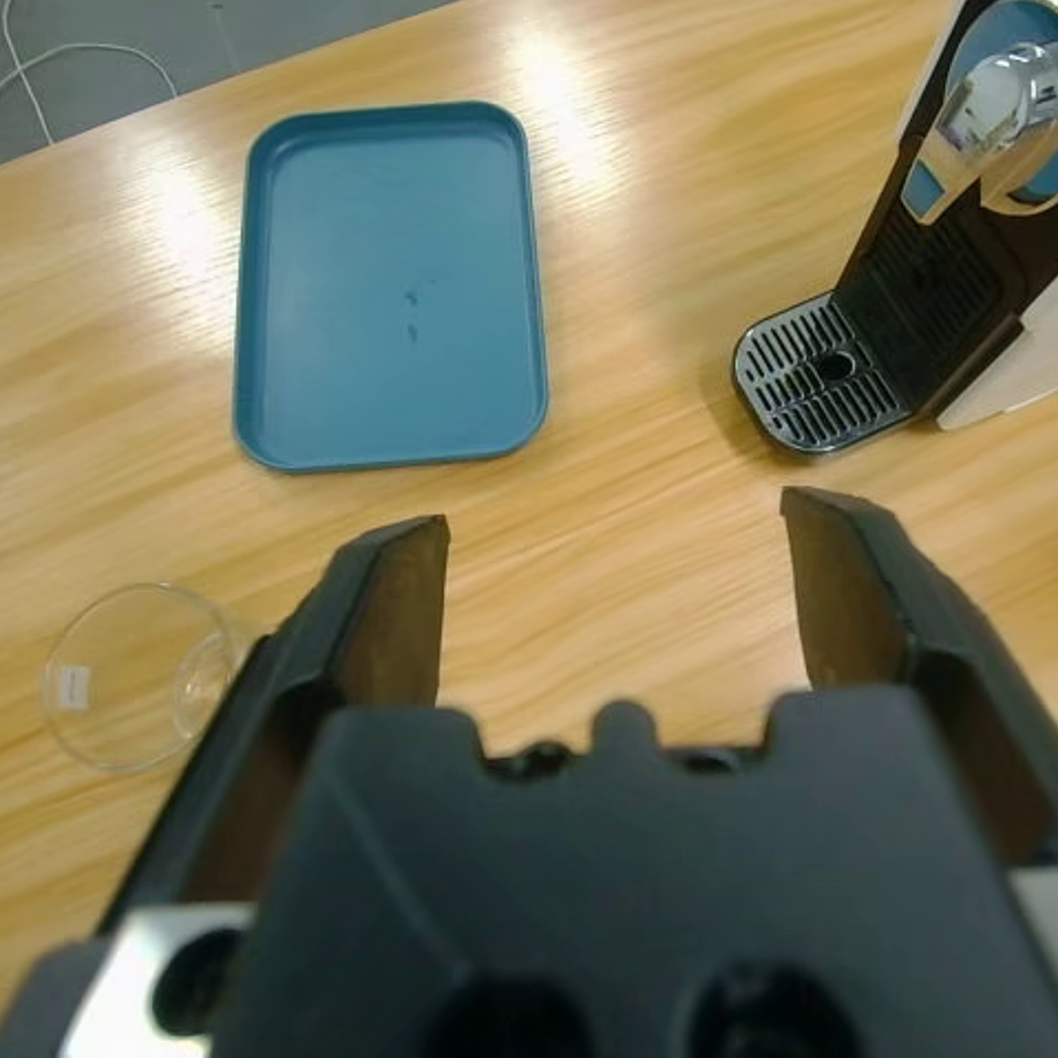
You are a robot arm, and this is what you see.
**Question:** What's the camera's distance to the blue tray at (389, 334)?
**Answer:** about 14.6 inches

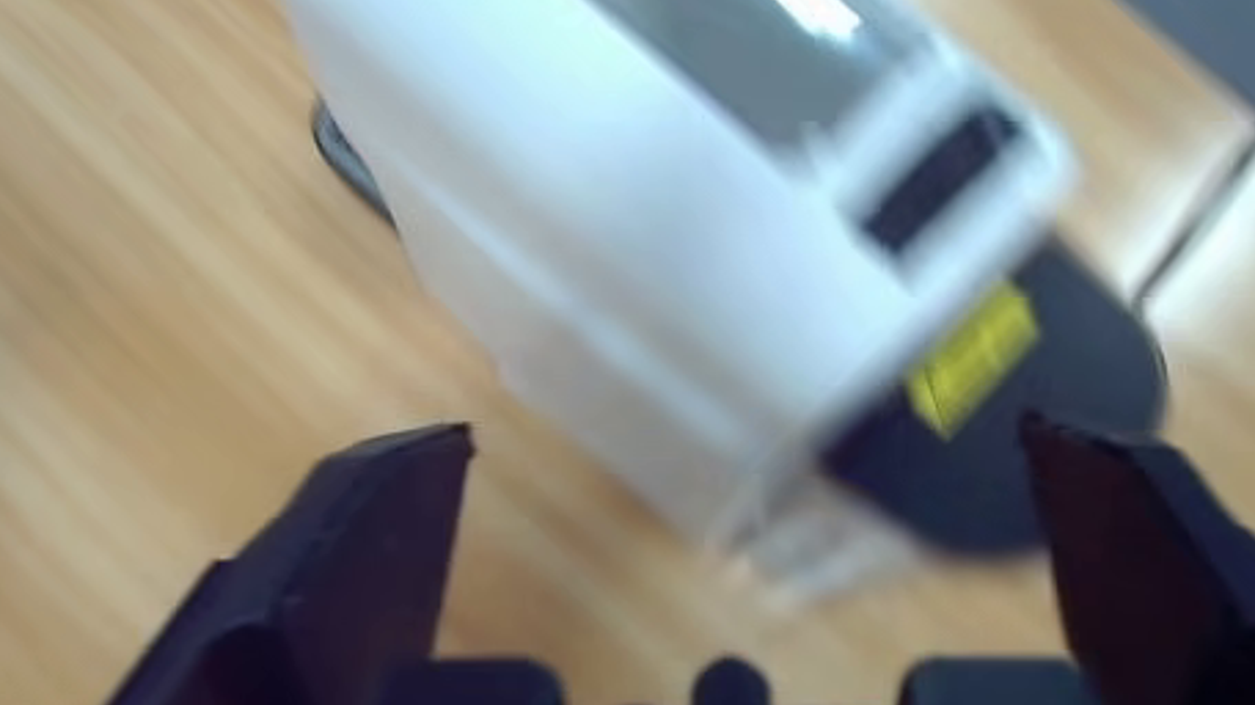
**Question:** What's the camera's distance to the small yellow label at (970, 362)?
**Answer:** about 8.7 inches

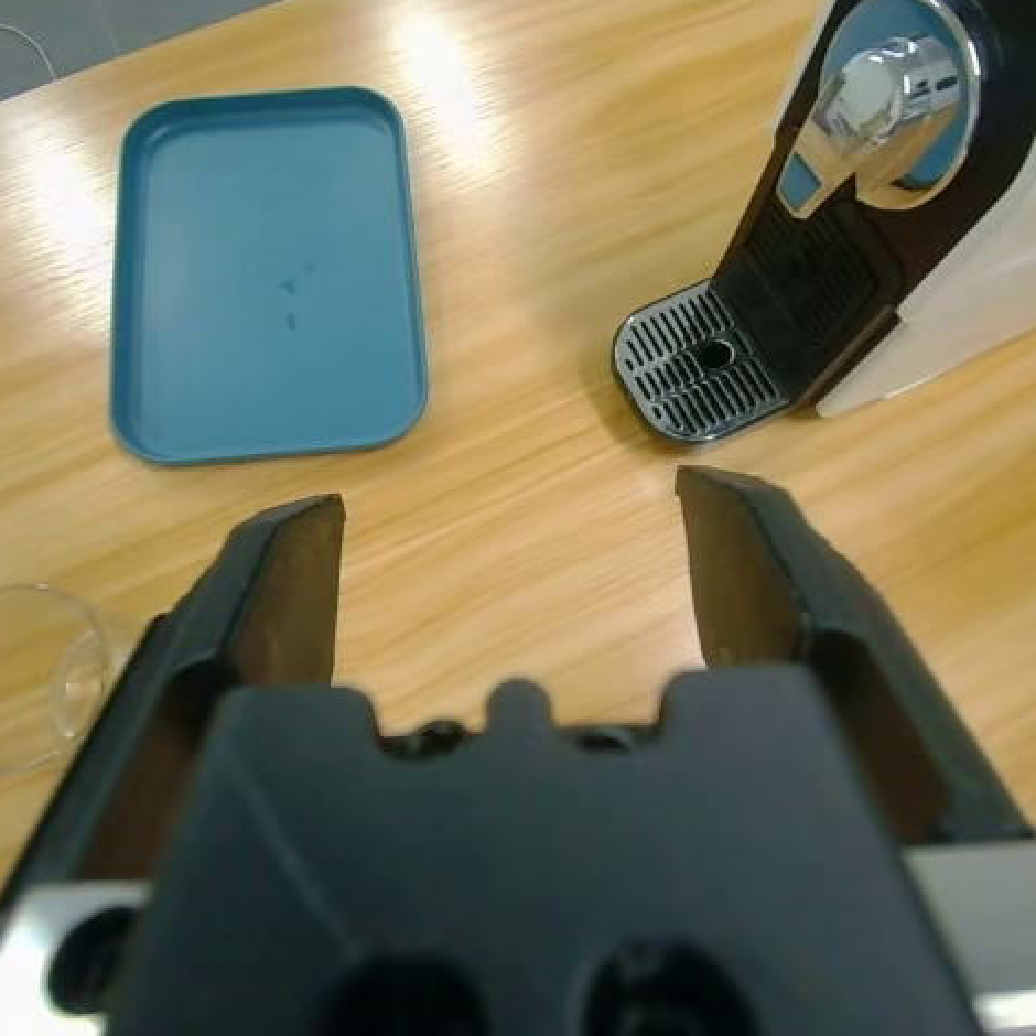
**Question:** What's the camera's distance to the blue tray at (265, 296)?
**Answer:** about 14.7 inches

